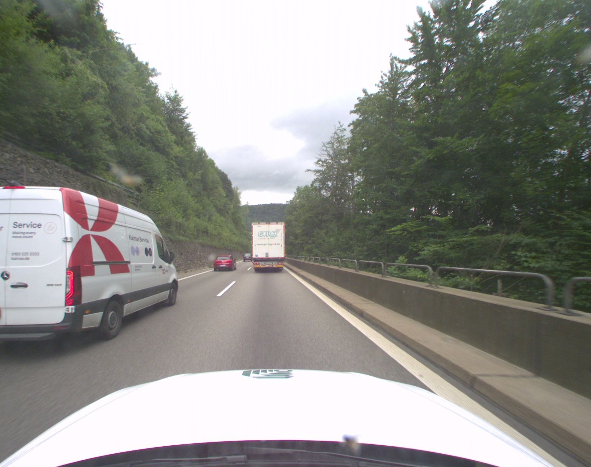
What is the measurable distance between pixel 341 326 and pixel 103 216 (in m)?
5.04

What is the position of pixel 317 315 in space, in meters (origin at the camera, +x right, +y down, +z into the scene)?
(0.51, 1.95, 7.36)

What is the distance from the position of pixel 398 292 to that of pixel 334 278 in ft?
21.5

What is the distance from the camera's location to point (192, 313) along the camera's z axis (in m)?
7.44

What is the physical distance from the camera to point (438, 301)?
18.3 ft

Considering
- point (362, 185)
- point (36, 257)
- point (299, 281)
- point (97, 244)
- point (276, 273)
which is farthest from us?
point (362, 185)

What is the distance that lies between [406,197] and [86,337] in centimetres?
2265

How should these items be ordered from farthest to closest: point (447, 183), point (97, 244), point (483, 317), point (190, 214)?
1. point (190, 214)
2. point (447, 183)
3. point (97, 244)
4. point (483, 317)

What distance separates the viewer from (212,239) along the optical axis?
130ft

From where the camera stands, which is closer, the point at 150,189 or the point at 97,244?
the point at 97,244

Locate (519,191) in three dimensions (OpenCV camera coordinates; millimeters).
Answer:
(9649, -1745, 14681)

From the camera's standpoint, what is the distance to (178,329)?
589 centimetres

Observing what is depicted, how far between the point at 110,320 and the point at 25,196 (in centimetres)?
264

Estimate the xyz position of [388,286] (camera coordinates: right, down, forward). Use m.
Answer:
(2.25, 1.29, 7.79)

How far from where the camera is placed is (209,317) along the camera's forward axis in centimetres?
707

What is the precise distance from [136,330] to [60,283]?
2255 mm

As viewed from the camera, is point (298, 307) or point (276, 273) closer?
point (298, 307)

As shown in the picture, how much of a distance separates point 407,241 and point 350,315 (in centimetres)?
1445

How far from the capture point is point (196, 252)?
2849 centimetres

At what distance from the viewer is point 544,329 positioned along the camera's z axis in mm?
3576

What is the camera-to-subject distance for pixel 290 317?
23.5 ft

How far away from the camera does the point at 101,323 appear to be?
486cm

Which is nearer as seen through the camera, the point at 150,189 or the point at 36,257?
the point at 36,257
